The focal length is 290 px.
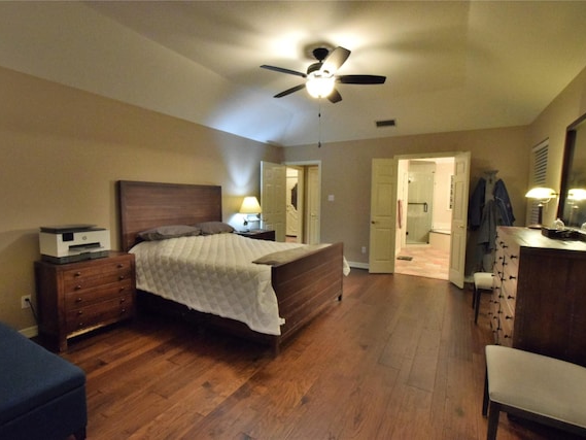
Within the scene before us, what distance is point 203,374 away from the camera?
2.24m

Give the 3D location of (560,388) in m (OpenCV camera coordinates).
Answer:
(1.27, 0.80, 1.40)

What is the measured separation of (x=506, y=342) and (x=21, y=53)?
4.45 meters

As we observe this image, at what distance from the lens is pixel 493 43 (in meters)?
2.66

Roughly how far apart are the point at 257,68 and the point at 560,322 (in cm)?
358

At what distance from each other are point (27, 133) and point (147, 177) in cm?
123

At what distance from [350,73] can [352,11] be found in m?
1.25

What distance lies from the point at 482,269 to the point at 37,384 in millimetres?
5253

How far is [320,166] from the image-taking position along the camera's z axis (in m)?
5.98

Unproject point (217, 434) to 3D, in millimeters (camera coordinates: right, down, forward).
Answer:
(-426, 1213, 1667)

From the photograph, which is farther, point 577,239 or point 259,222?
point 259,222

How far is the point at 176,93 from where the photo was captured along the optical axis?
3666mm

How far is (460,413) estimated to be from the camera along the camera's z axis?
6.03 feet

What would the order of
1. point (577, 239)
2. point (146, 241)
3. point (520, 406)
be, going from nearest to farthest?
point (520, 406)
point (577, 239)
point (146, 241)

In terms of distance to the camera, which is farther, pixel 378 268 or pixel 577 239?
pixel 378 268

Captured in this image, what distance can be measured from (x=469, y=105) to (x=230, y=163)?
148 inches

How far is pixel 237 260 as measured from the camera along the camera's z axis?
9.30ft

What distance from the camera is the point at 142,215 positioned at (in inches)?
144

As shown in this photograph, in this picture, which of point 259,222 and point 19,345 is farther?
point 259,222

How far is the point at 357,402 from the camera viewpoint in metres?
1.94

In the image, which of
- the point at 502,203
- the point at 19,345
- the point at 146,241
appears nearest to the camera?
the point at 19,345

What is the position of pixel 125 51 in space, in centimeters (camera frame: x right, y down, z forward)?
(-163, -164, 286)

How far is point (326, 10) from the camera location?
2.33 meters
